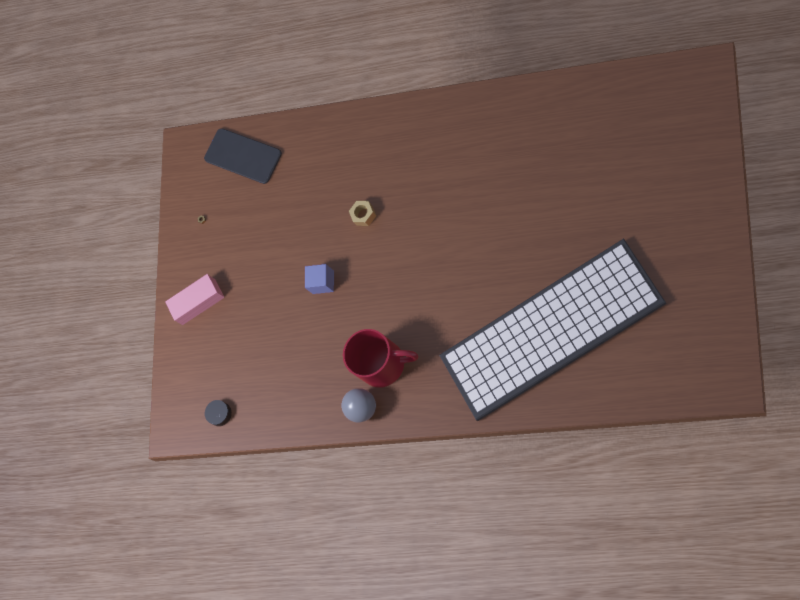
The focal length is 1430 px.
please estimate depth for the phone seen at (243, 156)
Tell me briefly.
Depth: 2.61 meters.
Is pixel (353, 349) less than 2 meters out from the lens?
Nope
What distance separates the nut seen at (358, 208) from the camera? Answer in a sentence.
That's 2.50 meters.
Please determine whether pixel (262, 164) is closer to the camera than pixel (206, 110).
Yep
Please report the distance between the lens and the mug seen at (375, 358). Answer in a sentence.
The mug seen at (375, 358) sits about 2.42 meters away.
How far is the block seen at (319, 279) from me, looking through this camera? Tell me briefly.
Maybe 2.45 meters.
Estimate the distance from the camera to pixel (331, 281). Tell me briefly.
Somewhere near 2.47 meters.
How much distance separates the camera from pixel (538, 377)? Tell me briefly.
Approximately 2.30 meters.
